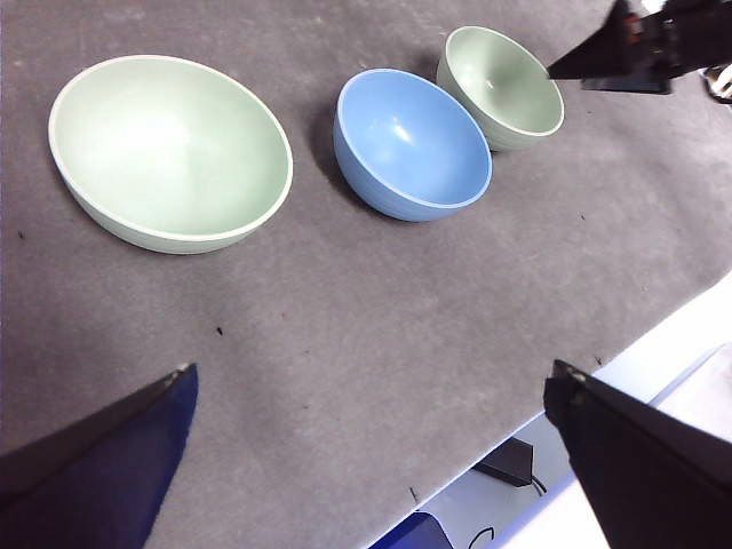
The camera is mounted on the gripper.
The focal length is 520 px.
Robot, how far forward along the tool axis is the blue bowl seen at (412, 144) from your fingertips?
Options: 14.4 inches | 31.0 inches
14.4 inches
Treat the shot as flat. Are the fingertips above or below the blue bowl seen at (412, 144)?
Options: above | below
below
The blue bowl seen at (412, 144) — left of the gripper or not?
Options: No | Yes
No
